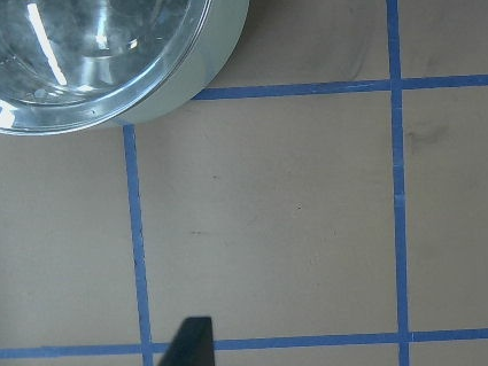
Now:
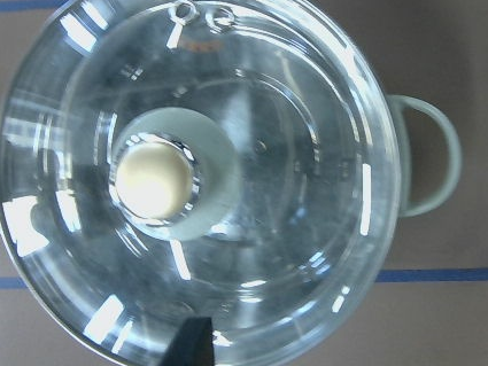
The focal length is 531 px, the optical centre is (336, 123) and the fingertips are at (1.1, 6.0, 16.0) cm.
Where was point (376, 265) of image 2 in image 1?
[193, 25]
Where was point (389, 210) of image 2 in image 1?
out of view
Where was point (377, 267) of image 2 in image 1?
[201, 33]
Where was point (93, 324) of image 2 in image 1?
out of view
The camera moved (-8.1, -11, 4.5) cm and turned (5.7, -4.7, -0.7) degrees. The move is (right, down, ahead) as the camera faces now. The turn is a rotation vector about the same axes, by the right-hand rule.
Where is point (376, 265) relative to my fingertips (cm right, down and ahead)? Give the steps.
Match in image 1: (193, 25)
Lens distortion: small
Without the rotation = (193, 25) rotated by (-5.7, 4.7, 0.7) degrees = (241, 79)
Disparity in y = 79 - 265 = -186 px
Pixels from centre = 79 - 123 = -44 px
Depth = (focal length · move down - pixels from centre · move ahead) / disparity = (531 · (-11) - (-44) · 4.5) / (-186) = (-5841 - (-198)) / (-186) = -5643 / (-186) = 30.3 cm
Right of the camera = (x - centre x) · depth / focal length = (376 - 336) · 30.3 / 531 = 2.3 cm
Down from the camera = (y - centre y) · depth / focal length = (265 - 123) · 30.3 / 531 = 8.1 cm
Offset = (right, down, depth) - fingertips = (2.3, 8.1, 30.3) - (1.1, 6.0, 16.0) = (1.2, 2.1, 14.3) cm
If I closed now, would that point be between the fingertips? no
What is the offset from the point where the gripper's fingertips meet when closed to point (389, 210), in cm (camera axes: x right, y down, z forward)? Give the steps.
Match in image 1: out of view, so can't triangulate
Estimated depth ≈ 30.6 cm
Right of the camera = (x - centre x) · depth / focal length = (389 - 336) · 30.6 / 531 = 3.1 cm
Down from the camera = (y - centre y) · depth / focal length = (210 - 123) · 30.6 / 531 = 5.0 cm
Offset = (right, down, depth) - fingertips = (3.1, 5.0, 30.6) - (1.1, 6.0, 16.0) = (2.0, -1.0, 14.6) cm
If I closed now, would that point be between the fingertips? no
